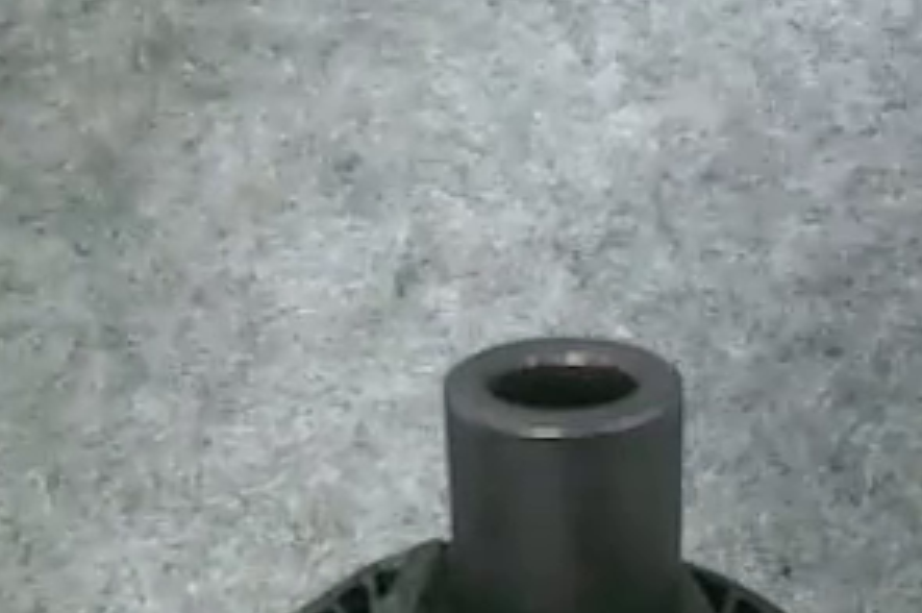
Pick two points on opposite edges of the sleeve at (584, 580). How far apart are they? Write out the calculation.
True span ≈ 1.9 cm
Edge pixels: (454, 580), (679, 580)
Span in pixels = 679 - 454 = 225 px
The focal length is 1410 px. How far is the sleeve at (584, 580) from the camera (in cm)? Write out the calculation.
Distance from the camera = focal length * true span / span in pixels = 1410 * 1.9 / 225 = 11.9 cm
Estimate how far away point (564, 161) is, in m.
0.252
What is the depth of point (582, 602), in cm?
11.3
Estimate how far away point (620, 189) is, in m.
0.249
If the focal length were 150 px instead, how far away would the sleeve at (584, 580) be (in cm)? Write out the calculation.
Distance from the camera = focal length * true span / span in pixels = 150 * 1.9 / 225 = 1.3 cm
